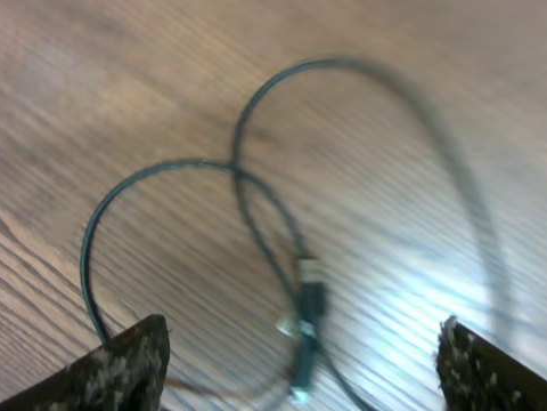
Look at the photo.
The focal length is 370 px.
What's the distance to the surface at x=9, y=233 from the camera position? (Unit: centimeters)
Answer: Around 21.4 centimeters.
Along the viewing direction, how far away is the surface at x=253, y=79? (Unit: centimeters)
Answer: 21.2 centimeters from the camera.
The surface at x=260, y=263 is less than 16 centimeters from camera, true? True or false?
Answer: False.
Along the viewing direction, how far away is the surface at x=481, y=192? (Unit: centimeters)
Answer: 19.3 centimeters.
